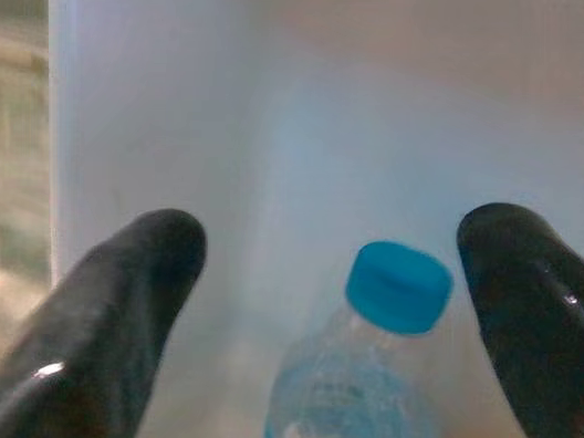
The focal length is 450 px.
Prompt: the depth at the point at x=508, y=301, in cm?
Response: About 8.0 cm

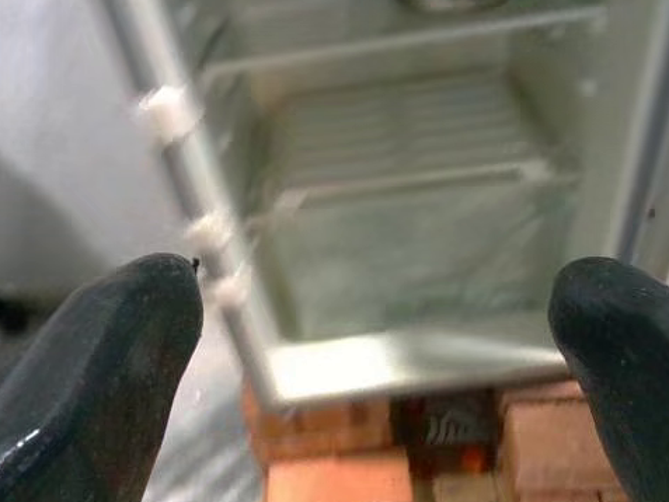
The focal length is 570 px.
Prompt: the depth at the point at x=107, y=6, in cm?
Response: About 40.5 cm

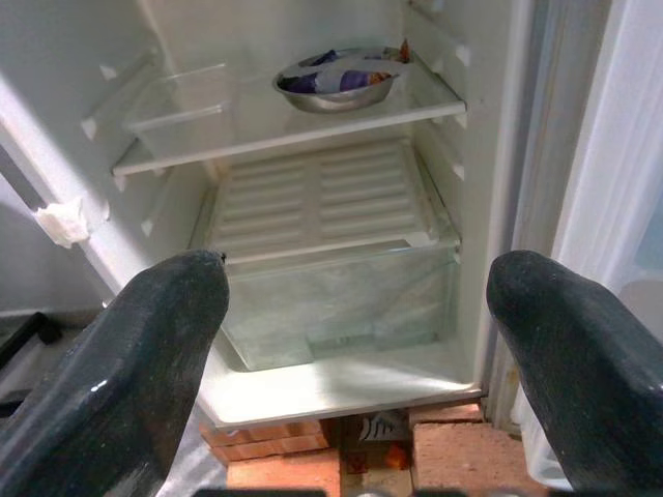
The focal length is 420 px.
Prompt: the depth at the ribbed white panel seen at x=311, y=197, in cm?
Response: About 61.9 cm

